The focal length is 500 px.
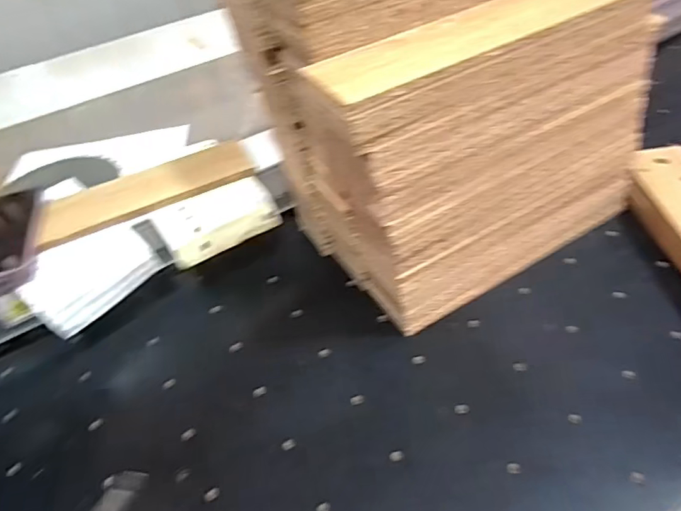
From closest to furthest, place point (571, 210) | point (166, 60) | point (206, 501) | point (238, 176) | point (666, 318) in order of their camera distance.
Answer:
point (206, 501)
point (666, 318)
point (571, 210)
point (238, 176)
point (166, 60)

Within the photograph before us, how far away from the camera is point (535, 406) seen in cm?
50.3

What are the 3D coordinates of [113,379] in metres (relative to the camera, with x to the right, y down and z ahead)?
(-0.267, 0.147, 0.629)

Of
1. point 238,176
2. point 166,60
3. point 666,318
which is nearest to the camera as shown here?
point 666,318

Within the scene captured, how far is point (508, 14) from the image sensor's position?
47.6 cm

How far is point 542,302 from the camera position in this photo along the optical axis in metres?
0.595

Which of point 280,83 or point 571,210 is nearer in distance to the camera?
point 280,83

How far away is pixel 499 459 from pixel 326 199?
13.56 inches

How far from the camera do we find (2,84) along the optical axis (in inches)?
43.00

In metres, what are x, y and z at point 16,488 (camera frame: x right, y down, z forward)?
(-0.321, 0.231, 0.542)

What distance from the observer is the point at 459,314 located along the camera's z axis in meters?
0.603

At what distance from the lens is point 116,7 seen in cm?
207.7

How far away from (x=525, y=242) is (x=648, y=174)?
20.5 centimetres

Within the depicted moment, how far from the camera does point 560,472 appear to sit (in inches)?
17.75

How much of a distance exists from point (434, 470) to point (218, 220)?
1.279ft

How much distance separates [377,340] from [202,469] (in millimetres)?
225

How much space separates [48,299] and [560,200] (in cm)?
62.2

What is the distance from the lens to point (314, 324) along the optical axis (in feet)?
2.070

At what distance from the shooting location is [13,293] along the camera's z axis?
24.58 inches

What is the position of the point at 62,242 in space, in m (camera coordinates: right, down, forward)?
(-0.333, -0.016, 0.639)

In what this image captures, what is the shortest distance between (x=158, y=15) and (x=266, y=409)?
2118 mm

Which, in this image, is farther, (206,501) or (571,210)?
(571,210)

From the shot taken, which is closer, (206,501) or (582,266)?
(206,501)
